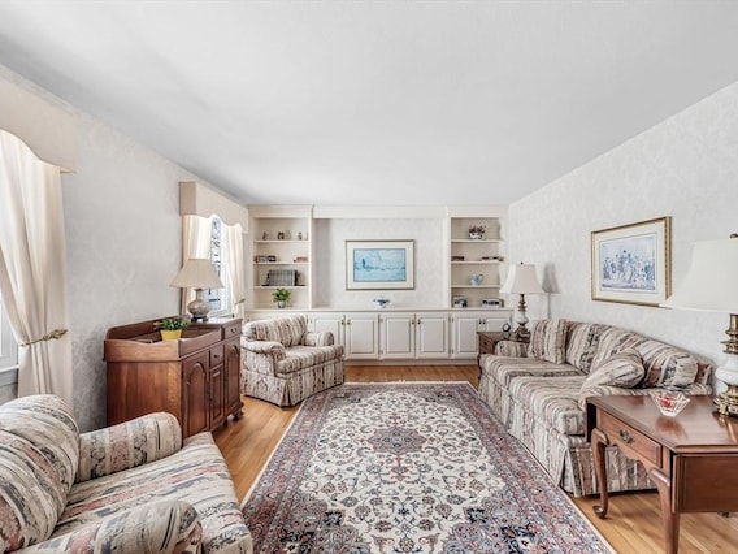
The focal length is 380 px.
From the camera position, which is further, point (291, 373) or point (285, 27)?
point (291, 373)

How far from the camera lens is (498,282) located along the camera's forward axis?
5919 millimetres

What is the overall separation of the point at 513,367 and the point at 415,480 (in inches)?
57.8

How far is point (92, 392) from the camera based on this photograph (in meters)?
2.71

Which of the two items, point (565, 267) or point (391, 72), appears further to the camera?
point (565, 267)

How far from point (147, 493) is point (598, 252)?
3705 mm

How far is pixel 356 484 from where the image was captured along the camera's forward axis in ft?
8.01

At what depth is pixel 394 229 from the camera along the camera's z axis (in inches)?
237

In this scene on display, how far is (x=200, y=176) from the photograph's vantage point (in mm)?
4146

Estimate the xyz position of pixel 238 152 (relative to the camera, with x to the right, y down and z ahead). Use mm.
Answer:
(-1116, -1067, 3344)

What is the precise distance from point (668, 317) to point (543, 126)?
164 centimetres

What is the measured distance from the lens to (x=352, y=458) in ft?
9.16

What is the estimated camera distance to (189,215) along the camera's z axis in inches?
151

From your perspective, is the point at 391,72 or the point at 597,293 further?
the point at 597,293

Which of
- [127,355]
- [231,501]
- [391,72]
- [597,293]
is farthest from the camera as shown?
[597,293]

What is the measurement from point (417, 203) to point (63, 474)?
188 inches

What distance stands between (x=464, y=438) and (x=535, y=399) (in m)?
0.72

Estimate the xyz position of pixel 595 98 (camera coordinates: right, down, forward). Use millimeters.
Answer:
(1390, -1093, 2285)

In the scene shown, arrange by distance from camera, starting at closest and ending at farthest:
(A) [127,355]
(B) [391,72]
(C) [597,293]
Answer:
1. (B) [391,72]
2. (A) [127,355]
3. (C) [597,293]

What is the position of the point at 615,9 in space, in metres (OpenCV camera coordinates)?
(1.00, -1.08, 1.51)

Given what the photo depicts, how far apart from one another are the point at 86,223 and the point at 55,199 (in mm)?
374

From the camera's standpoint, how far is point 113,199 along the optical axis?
9.54 ft

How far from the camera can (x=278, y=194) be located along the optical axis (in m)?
4.96
